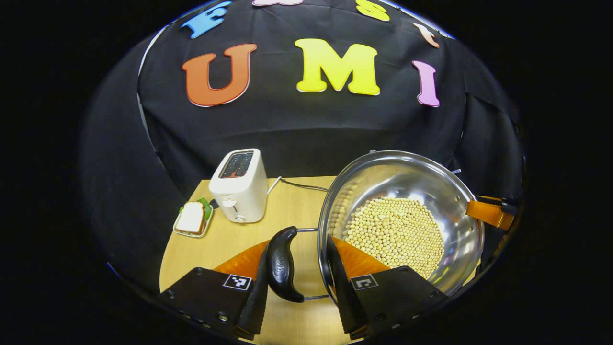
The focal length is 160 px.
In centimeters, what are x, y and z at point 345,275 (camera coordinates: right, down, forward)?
(2.4, 6.9, 7.3)

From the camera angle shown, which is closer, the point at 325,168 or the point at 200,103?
the point at 200,103

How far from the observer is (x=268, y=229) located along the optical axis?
1.293 ft

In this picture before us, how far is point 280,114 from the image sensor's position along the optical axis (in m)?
0.529

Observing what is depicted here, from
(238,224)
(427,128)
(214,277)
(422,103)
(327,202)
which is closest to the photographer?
(214,277)

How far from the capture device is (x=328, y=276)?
3.47 inches

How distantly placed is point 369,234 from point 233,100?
598mm

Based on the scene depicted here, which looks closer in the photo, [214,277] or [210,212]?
[214,277]

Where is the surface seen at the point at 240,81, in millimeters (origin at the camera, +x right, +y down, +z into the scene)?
(-232, -384, 413)

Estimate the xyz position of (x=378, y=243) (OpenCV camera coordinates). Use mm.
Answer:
(90, 95, 157)

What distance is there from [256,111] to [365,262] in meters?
0.582

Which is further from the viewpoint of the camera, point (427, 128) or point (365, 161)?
point (427, 128)

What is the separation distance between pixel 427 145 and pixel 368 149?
0.369m

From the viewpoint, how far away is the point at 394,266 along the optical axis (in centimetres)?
13.3

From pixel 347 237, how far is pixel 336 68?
0.607m

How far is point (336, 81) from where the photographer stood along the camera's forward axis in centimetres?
46.9

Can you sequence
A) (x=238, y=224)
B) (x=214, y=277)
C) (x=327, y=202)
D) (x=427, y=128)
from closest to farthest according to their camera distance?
(x=214, y=277), (x=327, y=202), (x=238, y=224), (x=427, y=128)

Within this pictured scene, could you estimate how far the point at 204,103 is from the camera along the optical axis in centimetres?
42.9

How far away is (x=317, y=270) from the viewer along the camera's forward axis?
0.945ft

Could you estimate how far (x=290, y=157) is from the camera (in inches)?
25.14

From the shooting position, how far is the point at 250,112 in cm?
50.2

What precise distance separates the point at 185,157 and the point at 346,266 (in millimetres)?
741

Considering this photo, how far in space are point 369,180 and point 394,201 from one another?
0.060 metres
